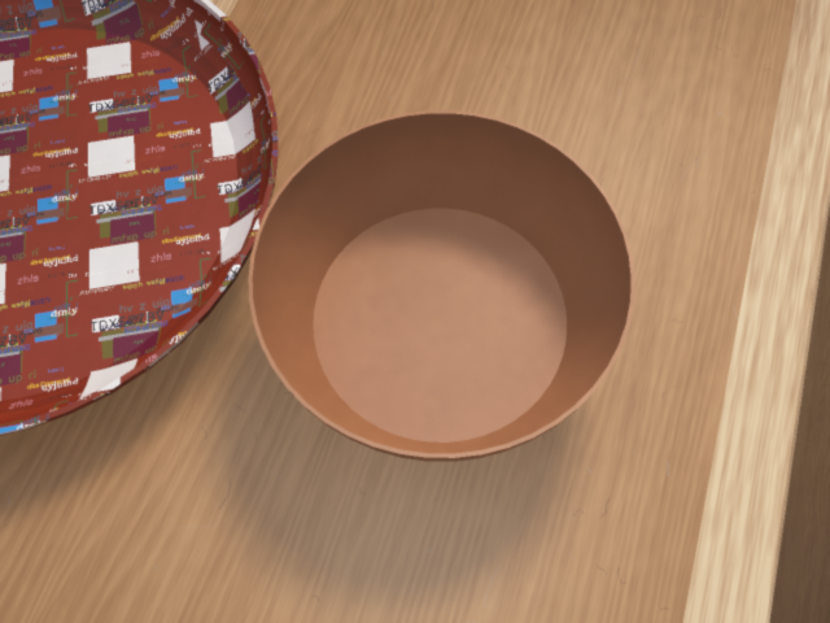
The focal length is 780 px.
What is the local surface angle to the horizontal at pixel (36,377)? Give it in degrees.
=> 0
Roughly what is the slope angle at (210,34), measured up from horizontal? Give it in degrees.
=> 53
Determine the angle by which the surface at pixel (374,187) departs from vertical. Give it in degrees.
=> 23
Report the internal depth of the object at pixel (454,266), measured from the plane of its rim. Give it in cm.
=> 4.8
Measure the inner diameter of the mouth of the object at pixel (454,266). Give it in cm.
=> 13.9
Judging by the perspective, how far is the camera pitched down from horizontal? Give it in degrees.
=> 67
